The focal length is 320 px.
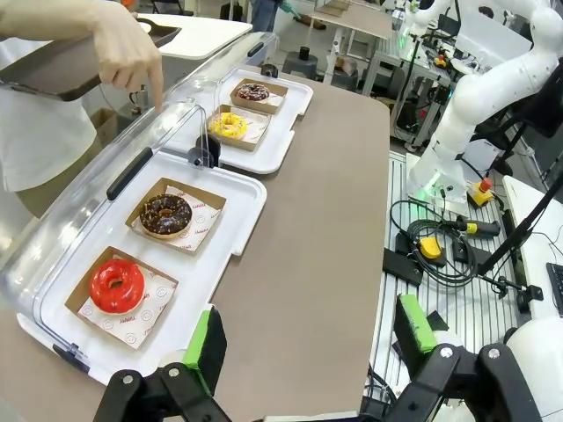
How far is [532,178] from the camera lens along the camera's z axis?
2.54m

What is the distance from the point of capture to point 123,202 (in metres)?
0.57

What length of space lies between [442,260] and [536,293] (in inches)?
12.52

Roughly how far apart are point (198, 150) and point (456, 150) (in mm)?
728

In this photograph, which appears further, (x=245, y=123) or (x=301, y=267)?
(x=245, y=123)

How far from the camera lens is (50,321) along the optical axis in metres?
0.39

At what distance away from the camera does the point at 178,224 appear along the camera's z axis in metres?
0.53

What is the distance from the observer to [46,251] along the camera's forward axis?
0.29m

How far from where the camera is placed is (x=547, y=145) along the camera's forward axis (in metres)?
2.55

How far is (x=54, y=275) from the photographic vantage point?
0.901ft

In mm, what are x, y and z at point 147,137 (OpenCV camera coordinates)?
(-196, -114, 432)

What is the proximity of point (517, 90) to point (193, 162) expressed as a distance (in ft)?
2.63

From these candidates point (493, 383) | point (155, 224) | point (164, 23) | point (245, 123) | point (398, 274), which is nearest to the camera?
point (493, 383)

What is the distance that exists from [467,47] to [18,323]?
2957mm

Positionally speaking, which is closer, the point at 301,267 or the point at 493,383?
the point at 493,383

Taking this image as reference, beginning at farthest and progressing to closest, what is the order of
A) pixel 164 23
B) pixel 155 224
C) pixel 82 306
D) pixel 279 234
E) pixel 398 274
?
pixel 164 23 > pixel 398 274 > pixel 279 234 > pixel 155 224 > pixel 82 306

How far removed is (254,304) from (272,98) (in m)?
0.63

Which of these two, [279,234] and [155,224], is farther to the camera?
[279,234]

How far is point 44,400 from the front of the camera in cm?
31.5

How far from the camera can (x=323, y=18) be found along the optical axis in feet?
5.96

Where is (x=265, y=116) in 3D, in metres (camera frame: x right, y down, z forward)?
(-0.043, -0.264, 0.827)

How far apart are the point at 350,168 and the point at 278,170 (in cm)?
18.1

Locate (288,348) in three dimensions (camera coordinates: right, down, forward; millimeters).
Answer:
(10, 200, 450)
